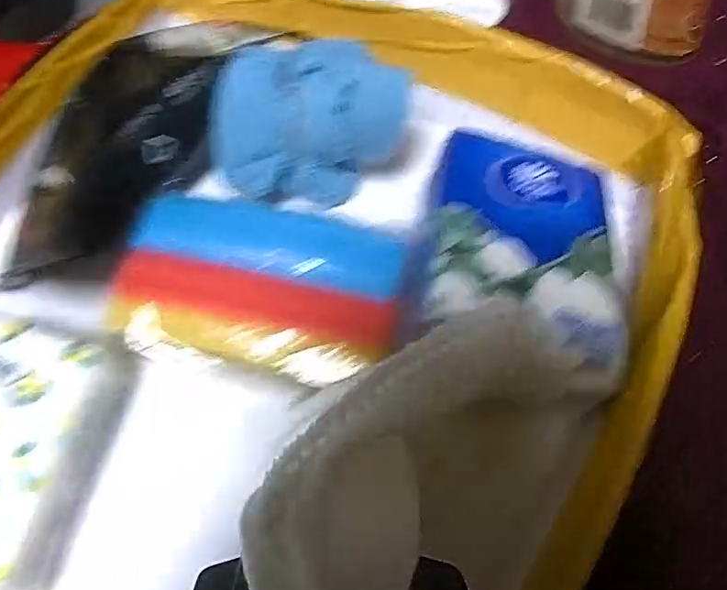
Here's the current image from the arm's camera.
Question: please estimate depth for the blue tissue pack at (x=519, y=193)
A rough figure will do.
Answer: 0.15 m.

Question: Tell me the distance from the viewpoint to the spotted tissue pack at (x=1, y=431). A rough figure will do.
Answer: 0.12 m.

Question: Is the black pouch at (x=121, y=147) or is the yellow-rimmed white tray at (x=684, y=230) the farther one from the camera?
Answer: The black pouch.

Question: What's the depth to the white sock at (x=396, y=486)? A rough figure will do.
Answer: 0.09 m.

